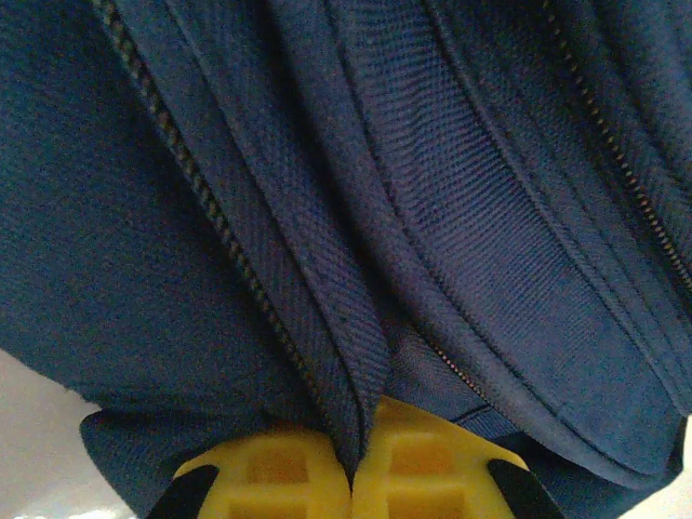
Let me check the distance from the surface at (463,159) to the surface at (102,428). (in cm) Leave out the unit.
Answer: 7.9
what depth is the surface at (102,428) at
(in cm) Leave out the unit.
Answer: 7.7
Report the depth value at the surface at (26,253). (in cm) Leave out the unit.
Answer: 6.0
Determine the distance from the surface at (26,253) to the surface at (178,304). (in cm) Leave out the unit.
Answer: 2.2
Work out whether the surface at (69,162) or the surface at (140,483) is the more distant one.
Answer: surface at (140,483)
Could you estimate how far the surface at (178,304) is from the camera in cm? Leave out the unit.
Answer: 6.6
